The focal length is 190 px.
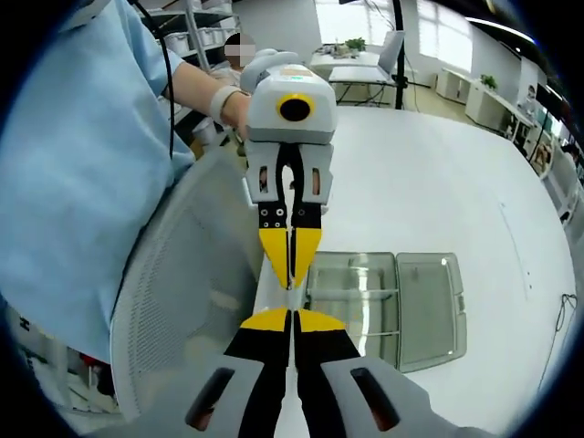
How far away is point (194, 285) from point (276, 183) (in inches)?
8.11

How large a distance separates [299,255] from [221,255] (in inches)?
7.85

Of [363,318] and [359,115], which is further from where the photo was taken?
[359,115]

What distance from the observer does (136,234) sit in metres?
0.175

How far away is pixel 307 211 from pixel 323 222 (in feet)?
0.611

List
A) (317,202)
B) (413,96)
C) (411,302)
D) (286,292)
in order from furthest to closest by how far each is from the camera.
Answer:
(413,96)
(286,292)
(411,302)
(317,202)

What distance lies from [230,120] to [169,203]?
0.464 feet

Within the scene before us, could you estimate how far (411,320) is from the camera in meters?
0.190

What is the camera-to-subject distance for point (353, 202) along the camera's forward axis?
34.8cm

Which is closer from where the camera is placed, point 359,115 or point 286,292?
point 286,292

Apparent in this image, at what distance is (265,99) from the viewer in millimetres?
117

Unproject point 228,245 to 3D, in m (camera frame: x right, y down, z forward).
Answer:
(-0.107, 0.036, 0.310)

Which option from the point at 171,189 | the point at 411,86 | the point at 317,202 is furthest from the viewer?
the point at 411,86

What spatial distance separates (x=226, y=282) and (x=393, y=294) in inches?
10.07

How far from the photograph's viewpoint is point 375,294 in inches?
9.63

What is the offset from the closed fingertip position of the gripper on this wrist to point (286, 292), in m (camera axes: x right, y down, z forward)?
(-0.014, 0.040, 0.146)

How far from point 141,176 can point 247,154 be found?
0.137m

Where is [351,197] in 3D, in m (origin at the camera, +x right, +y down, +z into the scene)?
(0.113, -0.049, 0.356)

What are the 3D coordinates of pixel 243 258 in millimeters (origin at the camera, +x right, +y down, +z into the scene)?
(-87, 62, 328)

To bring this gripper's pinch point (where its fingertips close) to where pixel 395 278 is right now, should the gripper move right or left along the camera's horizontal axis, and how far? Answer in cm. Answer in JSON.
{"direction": "right", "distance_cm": 13.0}

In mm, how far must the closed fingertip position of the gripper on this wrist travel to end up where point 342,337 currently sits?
57

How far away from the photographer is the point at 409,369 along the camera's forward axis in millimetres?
147

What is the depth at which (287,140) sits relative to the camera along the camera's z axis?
159 millimetres

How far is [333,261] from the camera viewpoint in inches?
10.36

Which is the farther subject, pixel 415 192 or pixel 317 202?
pixel 415 192

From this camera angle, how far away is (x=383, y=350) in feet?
0.629

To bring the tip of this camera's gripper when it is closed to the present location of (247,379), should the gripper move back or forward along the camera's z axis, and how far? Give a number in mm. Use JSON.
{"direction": "back", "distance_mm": 79}
